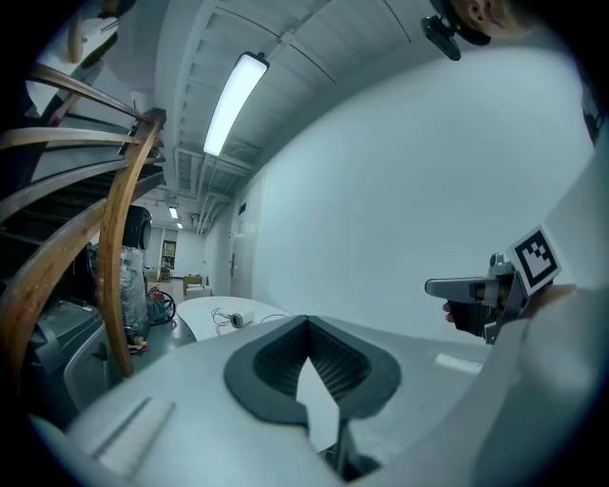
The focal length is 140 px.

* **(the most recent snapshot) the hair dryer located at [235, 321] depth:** 586 millimeters
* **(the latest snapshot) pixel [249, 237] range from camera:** 1495 millimeters
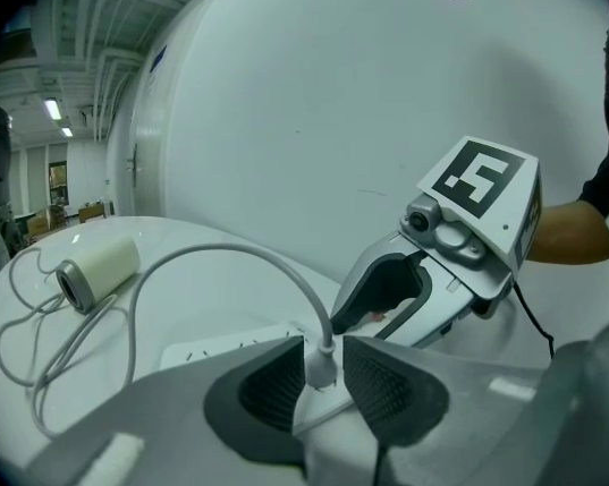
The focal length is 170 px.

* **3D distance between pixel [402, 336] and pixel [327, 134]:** 310 millimeters
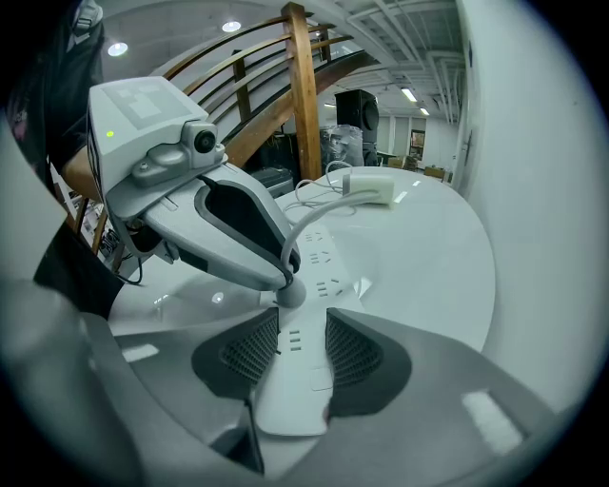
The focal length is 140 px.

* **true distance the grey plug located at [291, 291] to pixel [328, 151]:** 1674 millimeters
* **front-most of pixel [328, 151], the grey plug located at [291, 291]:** the grey plug located at [291, 291]
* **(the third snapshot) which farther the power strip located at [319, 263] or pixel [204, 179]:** the power strip located at [319, 263]
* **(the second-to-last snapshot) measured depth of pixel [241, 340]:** 132 millimeters
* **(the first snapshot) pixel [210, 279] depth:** 3591 millimeters
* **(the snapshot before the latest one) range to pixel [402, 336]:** 94 millimeters
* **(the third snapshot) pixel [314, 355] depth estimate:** 86 millimeters
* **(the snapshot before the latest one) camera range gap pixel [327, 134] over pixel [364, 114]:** 38 millimeters
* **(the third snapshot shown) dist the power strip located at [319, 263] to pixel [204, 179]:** 145 millimeters
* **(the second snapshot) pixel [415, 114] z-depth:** 194 millimeters
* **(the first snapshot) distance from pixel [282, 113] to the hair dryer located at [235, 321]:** 1780 millimeters
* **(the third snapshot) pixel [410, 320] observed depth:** 114 millimeters
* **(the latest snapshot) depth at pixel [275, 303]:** 125 millimeters
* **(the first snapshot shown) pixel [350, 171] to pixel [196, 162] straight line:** 2030 millimeters
